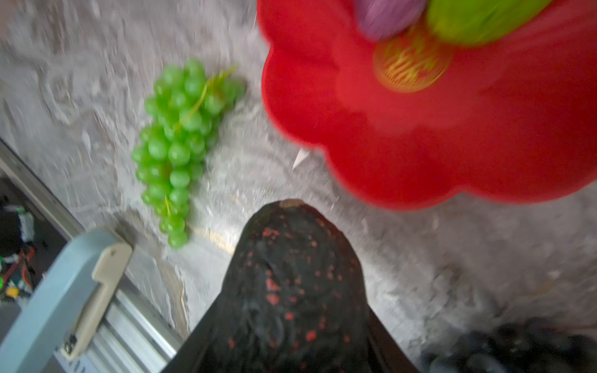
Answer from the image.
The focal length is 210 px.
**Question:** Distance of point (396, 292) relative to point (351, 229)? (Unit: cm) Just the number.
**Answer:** 5.9

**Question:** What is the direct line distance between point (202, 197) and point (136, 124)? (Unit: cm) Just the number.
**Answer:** 13.1

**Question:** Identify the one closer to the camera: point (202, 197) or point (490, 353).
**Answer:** point (490, 353)

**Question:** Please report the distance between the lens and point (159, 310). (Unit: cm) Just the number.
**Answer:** 23.6

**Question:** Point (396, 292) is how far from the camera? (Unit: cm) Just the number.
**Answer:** 17.5

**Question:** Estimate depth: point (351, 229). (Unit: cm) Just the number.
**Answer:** 18.7

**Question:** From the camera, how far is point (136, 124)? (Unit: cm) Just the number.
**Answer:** 26.3

